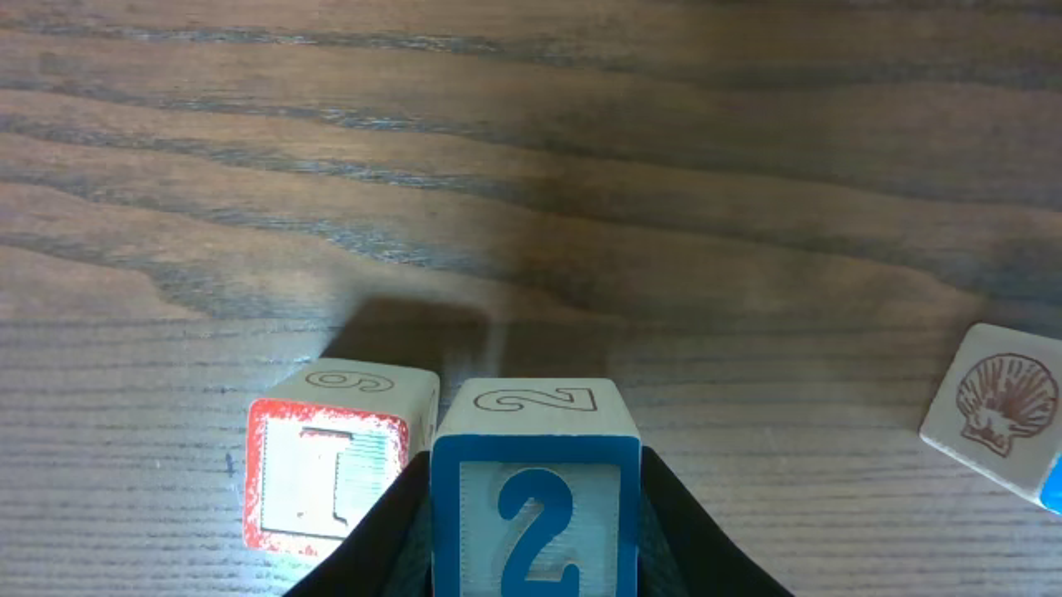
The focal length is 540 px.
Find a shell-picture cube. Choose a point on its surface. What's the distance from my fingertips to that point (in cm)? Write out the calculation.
Where the fingertips would meet: pixel (524, 493), depth ≈ 9.5 cm
Shell-picture cube: pixel (1001, 408), depth ≈ 10.6 cm
Forward = object depth - fingertip depth = 10.6 - 9.5 = 1.1 cm
Right of the fingertips ≈ 9.5 cm
Down from the fingertips ≈ -1.2 cm
Straight-line distance = √(forward² + right² + down²) = √(1.1² + 9.5² + (-1.2)²) = 9.6 cm
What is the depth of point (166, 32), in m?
0.118
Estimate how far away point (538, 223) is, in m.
0.121
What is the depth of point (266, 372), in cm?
12.7
